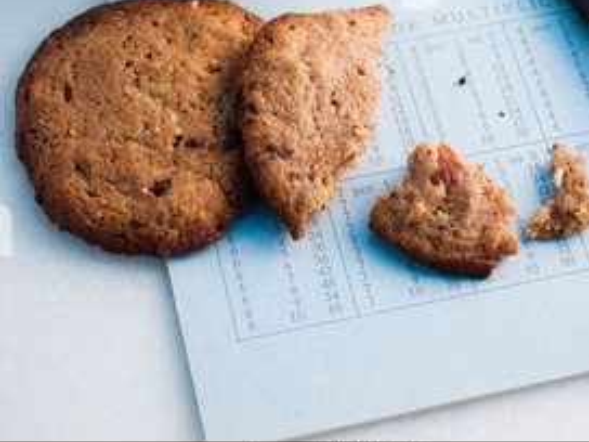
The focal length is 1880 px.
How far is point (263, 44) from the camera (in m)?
0.46
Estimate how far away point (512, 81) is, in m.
0.47
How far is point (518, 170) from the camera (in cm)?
45.7
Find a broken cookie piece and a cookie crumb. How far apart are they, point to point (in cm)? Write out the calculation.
Broken cookie piece: pixel (308, 105), depth ~ 44.9 cm
Cookie crumb: pixel (447, 213), depth ~ 44.5 cm
Offset across the image ~ 4.2 cm
Depth offset = 44.9 - 44.5 = 0.4 cm
Distance = sqrt(offset across the image**2 + depth offset**2) = sqrt(4.2**2 + 0.4**2) = 4.2 cm
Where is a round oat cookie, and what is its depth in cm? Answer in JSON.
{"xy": [139, 124], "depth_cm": 45.2}
